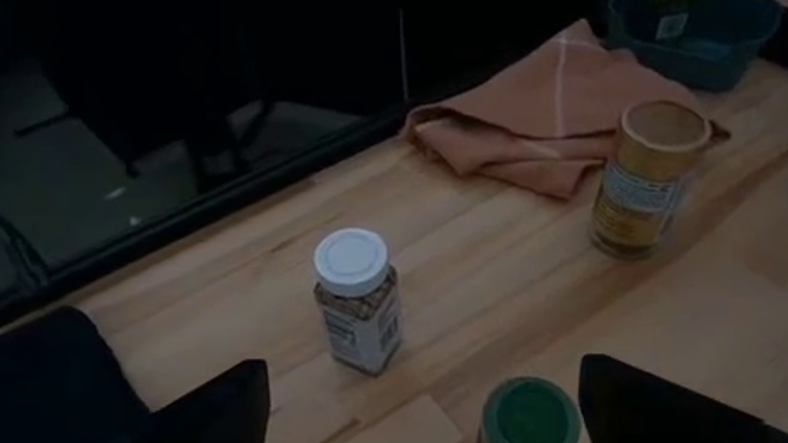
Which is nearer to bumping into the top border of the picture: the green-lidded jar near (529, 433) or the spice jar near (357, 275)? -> The spice jar
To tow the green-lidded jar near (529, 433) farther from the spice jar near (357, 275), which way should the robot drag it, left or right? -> Right
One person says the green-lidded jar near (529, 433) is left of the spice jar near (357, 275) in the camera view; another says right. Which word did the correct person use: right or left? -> Right
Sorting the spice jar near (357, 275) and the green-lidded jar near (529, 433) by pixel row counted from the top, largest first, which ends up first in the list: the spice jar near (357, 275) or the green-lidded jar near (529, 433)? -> The green-lidded jar
